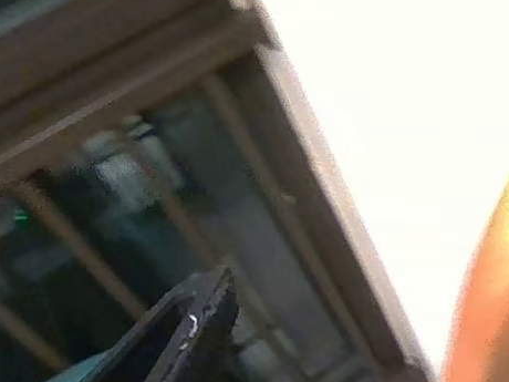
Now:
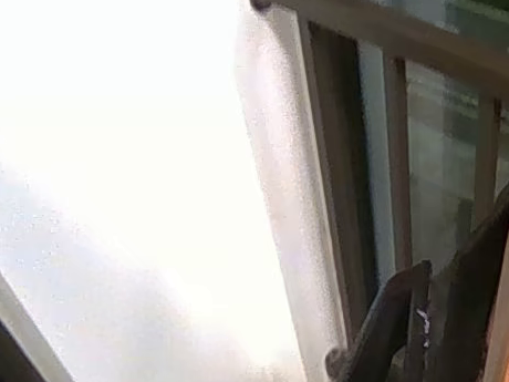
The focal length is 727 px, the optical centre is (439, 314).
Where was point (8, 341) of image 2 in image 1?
[354, 262]
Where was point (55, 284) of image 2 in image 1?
[396, 212]
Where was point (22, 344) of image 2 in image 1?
[365, 266]
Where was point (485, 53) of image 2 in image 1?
out of view
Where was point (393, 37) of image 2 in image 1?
out of view
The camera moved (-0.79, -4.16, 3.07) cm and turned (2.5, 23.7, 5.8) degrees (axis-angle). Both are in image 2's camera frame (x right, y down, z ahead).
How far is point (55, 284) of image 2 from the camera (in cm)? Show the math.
Same point in image 1: (396, 212)
Lens distortion: small
Corrected for the turn = (396, 212) rotated by (-2.5, -23.7, -5.8) degrees = (59, 256)
Shift in y = 256 - 284 = -28 px
Pixels from centre = 256 - 314 = -58 px
Depth = (focal length * move down - pixels from centre * move ahead) / shift = (727 * (-4.16) - (-58) * 3.07) / (-28) = (-3024.32 - (-178.06)) / (-28) = -2846.26 / (-28) = 101.7 cm
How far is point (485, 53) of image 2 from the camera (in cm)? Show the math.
Same point in image 1: out of view, so can't triangulate
Depth ~ 71.9 cm
